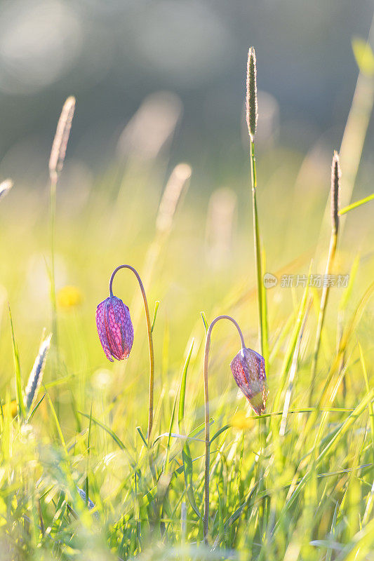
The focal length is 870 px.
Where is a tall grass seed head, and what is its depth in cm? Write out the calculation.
Position in the image: (251, 93)
Endpoints: (251, 47), (252, 140)
Size in pixels = sqrt((252 - 251)^2 + (140 - 47)^2) = 93 px
True size ≈ 5.2 cm
Distance from the camera = focal length * true size / size in pixels = 870 * 5.2 / 93 = 48.6 cm
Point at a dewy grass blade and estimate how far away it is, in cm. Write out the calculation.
Position in the image: (17, 371)
Endpoints: (9, 305), (22, 418)
Size in pixels = sqrt((22 - 9)^2 + (418 - 305)^2) = 114 px
True size ≈ 6.4 cm
Distance from the camera = focal length * true size / size in pixels = 870 * 6.4 / 114 = 48.8 cm
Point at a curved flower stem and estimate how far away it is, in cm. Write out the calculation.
Position in the image: (207, 416)
Endpoints: (205, 541), (219, 315)
Size in pixels = sqrt((219 - 205)^2 + (541 - 315)^2) = 226 px
True size ≈ 11.9 cm
Distance from the camera = focal length * true size / size in pixels = 870 * 11.9 / 226 = 45.8 cm
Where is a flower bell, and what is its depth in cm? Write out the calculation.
Position in the image: (251, 378)
Endpoints: (243, 348), (261, 414)
Size in pixels = sqrt((261 - 243)^2 + (414 - 348)^2) = 68 px
True size ≈ 3.8 cm
Distance from the camera = focal length * true size / size in pixels = 870 * 3.8 / 68 = 48.6 cm
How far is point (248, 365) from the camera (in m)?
0.49
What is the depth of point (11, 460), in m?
0.47
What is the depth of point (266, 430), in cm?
51.9
